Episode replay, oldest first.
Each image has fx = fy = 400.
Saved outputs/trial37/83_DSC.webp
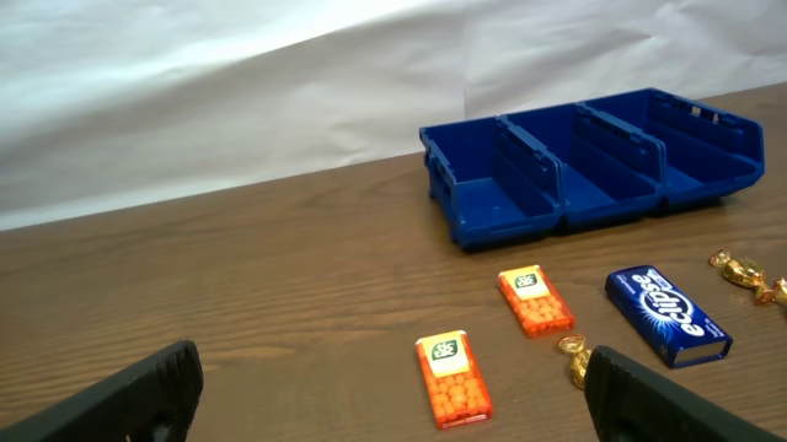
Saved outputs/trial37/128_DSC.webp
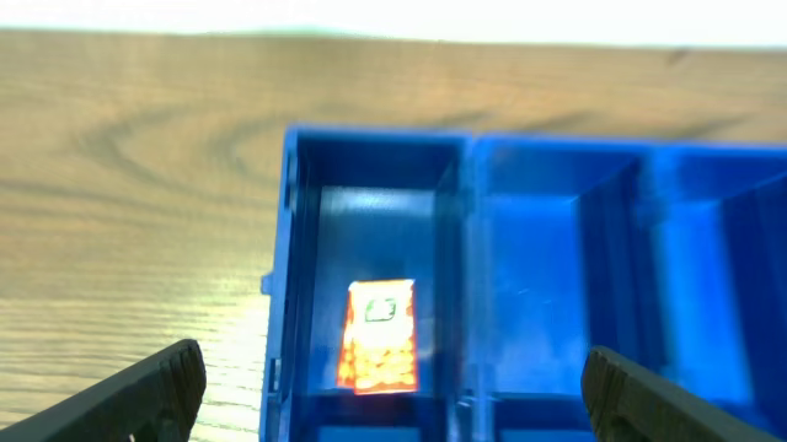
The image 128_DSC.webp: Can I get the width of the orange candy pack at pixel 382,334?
4.0 centimetres

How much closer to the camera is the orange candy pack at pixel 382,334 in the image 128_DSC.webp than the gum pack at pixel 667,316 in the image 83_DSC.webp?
4.9 centimetres

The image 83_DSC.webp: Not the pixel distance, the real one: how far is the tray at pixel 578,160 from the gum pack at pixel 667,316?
26.2 centimetres

